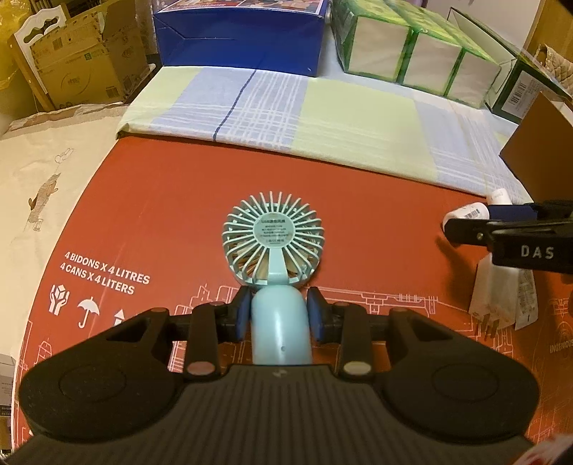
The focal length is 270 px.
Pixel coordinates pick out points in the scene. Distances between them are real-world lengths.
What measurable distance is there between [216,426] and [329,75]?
37.3 centimetres

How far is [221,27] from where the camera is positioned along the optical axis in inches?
10.22

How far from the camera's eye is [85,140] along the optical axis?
0.626 meters

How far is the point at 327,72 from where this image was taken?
1.040 ft

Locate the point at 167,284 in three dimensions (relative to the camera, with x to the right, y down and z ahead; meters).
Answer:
(-0.078, 0.039, 0.171)

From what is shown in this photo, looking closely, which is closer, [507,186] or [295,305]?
[295,305]

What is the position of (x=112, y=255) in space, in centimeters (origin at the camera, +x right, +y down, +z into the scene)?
(-13.0, 2.2, 17.9)

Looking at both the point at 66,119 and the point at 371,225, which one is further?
the point at 66,119

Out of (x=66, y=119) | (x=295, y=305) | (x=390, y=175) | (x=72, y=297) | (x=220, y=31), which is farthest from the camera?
(x=66, y=119)

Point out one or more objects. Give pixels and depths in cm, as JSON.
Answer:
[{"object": "blue mini fan", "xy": [274, 243], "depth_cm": 14.8}]

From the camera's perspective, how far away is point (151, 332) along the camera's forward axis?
74 millimetres

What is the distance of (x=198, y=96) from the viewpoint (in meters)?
0.274

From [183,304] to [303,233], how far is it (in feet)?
0.301

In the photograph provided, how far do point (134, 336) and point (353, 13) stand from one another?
1.254 ft

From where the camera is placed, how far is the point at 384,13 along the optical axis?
0.260 meters

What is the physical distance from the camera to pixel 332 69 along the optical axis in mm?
324

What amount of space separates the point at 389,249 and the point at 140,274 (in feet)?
0.613

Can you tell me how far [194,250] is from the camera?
0.186 m
